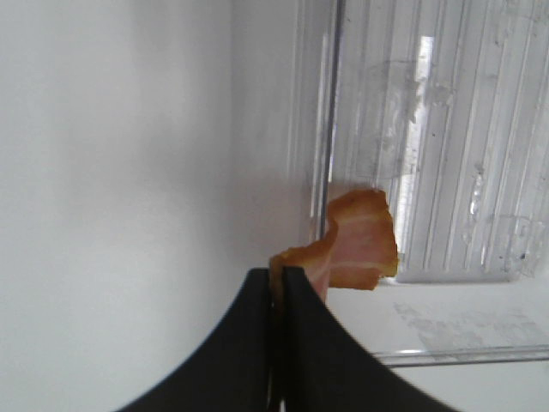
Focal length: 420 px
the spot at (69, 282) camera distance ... 7 in
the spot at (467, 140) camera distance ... 8 in
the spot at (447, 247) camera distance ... 8 in
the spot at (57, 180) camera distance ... 7 in
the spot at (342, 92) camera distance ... 7 in
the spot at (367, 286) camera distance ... 8 in
